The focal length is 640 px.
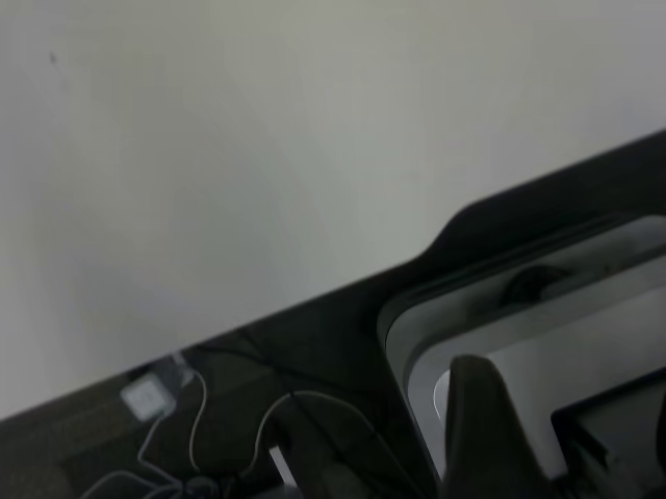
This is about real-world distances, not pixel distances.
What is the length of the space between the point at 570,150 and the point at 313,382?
1223 mm

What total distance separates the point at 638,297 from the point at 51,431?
1.37 m

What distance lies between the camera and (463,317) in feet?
3.62

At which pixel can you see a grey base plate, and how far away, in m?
(541, 343), 0.847 m

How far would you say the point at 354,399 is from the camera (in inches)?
64.35

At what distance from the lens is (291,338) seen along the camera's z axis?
159.0cm

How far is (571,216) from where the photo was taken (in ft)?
4.68

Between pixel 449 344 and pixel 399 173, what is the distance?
43.9 cm

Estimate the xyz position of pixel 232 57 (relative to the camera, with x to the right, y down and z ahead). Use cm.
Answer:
(-7.7, -14.3, 46.0)

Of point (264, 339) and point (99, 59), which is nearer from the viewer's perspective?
point (99, 59)

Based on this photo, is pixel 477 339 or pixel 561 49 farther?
pixel 477 339

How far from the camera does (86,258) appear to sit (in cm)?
47.3

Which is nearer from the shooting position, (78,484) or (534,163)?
(534,163)

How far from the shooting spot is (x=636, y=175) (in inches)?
56.10

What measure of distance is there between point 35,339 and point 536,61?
0.43 m

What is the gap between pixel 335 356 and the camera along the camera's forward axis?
1.60m

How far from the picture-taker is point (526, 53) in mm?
478

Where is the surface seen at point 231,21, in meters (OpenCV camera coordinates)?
(-0.077, -0.168, 0.456)
